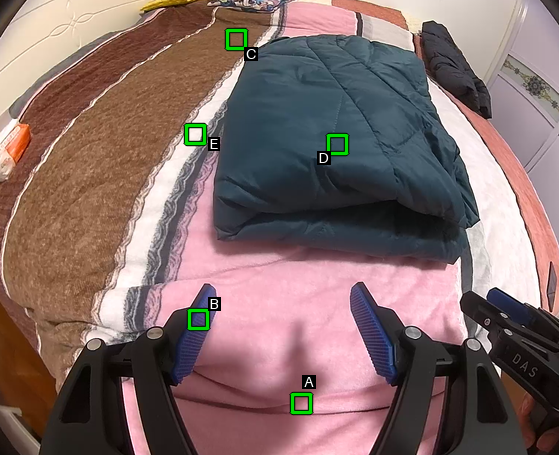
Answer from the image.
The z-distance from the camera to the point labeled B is 3.5 in.
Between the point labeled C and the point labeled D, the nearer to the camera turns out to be the point labeled D.
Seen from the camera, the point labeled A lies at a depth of 5.8 in.
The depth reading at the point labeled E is 9.8 in.
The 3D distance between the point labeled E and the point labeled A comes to 11.8 in.
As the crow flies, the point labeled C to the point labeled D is 25.2 in.
